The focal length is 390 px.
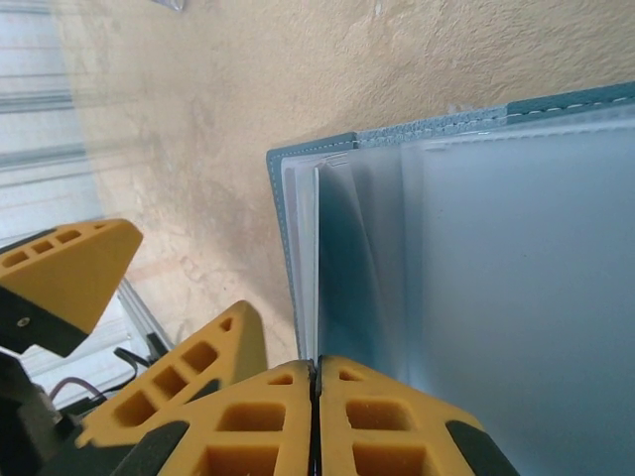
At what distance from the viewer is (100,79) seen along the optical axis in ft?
1.132

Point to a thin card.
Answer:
[307,248]

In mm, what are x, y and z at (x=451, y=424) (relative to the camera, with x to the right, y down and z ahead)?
(22, 30, 62)

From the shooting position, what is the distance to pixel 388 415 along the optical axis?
72mm

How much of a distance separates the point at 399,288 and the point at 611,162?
0.059 m

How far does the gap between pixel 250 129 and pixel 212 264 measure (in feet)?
0.362

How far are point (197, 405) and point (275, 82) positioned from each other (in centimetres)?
11.2

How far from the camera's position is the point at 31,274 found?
0.582 feet

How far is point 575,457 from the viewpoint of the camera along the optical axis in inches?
3.26

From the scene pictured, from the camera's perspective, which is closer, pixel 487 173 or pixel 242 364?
pixel 487 173

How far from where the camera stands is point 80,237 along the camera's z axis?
0.627ft

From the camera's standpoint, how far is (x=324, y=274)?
4.88 inches

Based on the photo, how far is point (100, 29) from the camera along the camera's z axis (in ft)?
0.992

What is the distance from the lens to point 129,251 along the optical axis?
20.9 centimetres

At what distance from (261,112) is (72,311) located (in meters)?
0.141

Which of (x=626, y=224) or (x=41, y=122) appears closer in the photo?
(x=626, y=224)

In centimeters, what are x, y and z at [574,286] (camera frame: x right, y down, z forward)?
(4.9, 0.9, 7.2)

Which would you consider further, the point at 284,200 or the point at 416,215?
the point at 284,200
